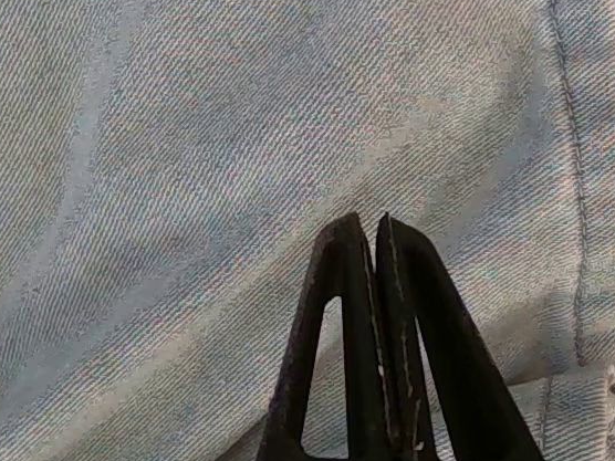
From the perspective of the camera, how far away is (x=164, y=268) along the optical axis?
0.608 ft

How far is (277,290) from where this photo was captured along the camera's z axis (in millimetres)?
174

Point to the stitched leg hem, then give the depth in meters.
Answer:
(590, 124), 0.178 meters

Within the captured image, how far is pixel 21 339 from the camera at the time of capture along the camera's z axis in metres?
0.200

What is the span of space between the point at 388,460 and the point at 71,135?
0.460 feet

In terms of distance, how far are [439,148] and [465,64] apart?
22 millimetres

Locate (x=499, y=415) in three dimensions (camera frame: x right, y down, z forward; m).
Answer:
(0.023, 0.022, 0.086)

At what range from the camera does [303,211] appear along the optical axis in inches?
7.17

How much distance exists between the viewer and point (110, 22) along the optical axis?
0.183 m

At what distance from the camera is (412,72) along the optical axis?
17.8cm

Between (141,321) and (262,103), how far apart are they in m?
0.063

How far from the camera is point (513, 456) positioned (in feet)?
0.267

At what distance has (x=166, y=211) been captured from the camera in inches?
7.31

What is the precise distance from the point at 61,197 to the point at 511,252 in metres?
0.121

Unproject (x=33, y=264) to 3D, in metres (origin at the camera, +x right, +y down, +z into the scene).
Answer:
(-0.076, 0.010, 0.199)
